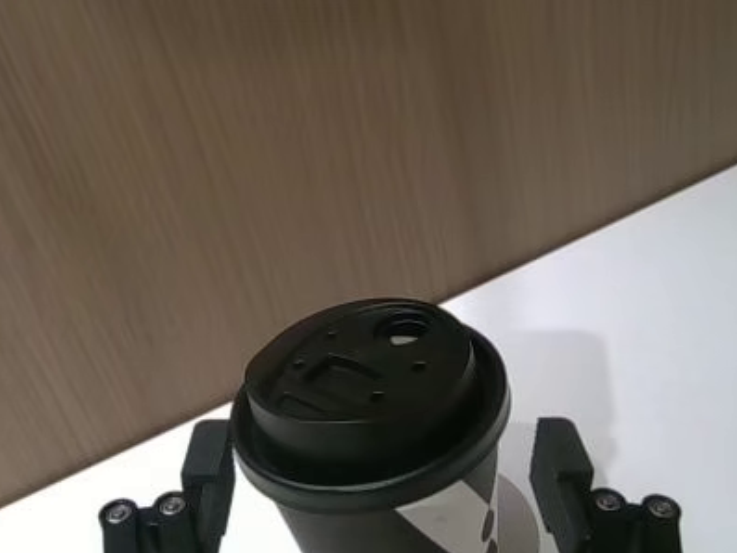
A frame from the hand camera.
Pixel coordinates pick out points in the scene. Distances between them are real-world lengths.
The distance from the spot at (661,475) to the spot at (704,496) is 1.6 cm.
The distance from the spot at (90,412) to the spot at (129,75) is 17.1 cm.
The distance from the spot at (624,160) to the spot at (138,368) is 32.9 cm.
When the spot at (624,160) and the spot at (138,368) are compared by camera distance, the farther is the spot at (624,160).
